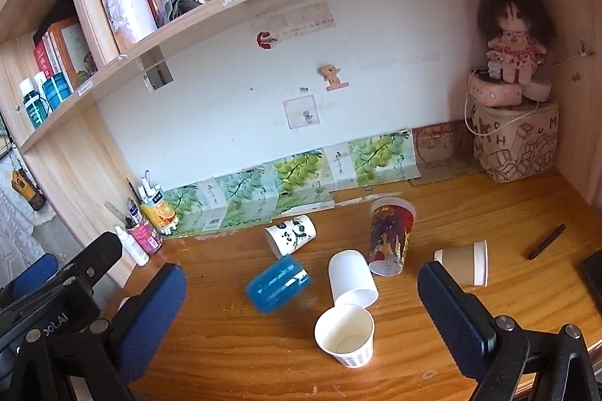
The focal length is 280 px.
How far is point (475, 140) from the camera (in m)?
0.57
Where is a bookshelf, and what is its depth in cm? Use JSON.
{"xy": [73, 157], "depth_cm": 52.2}
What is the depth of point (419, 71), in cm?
52.4
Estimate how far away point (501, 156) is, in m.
0.46
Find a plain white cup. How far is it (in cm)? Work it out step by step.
Position in the image: (350, 275)
Opposite edges: (331, 287), (371, 273)
Size in the image = sqrt((371 - 331)^2 + (287 - 273)^2) = 42 px
Actual size ≈ 6.3 cm
Depth = focal length * actual size / size in the image = 280 * 6.3 / 42 = 42.0 cm
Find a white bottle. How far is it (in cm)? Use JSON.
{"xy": [136, 252], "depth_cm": 63.9}
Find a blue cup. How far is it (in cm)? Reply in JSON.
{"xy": [282, 281], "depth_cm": 42.3}
